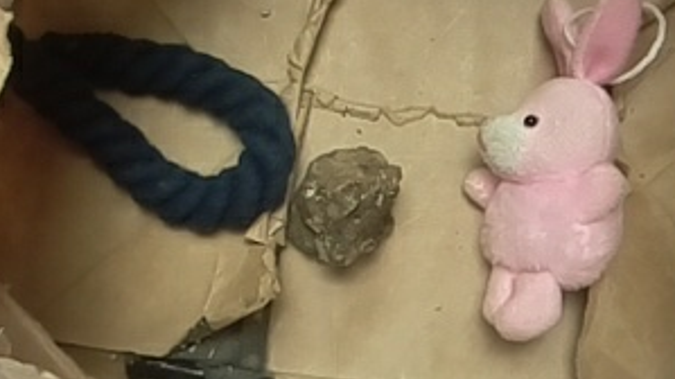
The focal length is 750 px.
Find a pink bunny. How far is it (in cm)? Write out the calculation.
Location: (551, 188)
Endpoints: (482, 152), (612, 164)
Apparent size = sqrt((612 - 482)^2 + (164 - 152)^2) = 131 px
Real size ≈ 3.7 cm
Depth = focal length * real size / apparent size = 750 * 3.7 / 131 = 21.2 cm
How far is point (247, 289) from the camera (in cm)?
22.9
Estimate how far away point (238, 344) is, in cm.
23.7
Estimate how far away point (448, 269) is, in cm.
24.7
